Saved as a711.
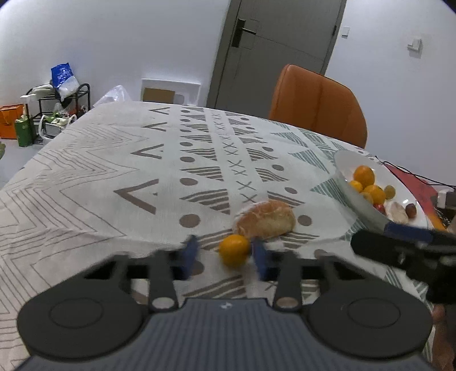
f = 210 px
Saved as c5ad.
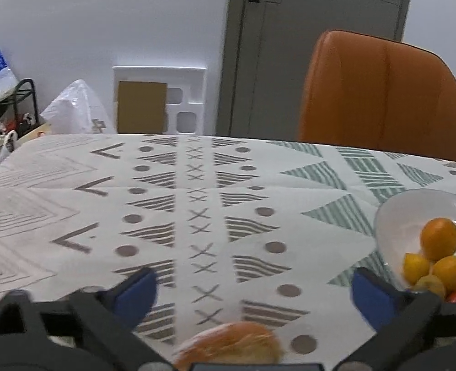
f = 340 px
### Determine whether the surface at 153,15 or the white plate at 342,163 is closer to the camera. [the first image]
The white plate at 342,163

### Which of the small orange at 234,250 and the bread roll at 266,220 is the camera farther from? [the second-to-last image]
The bread roll

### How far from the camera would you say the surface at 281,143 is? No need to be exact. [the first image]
366 mm

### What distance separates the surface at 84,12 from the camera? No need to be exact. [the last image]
1379 mm

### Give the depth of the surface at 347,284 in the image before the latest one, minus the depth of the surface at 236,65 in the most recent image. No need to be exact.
-1490 mm

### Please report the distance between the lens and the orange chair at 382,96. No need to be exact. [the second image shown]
692 mm

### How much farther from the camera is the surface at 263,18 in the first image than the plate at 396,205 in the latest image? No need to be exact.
852 mm

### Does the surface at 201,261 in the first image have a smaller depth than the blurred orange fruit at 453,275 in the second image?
Yes

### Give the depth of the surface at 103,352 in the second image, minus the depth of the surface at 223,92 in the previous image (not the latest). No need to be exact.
-1442 mm

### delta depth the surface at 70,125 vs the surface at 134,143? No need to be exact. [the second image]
994 mm

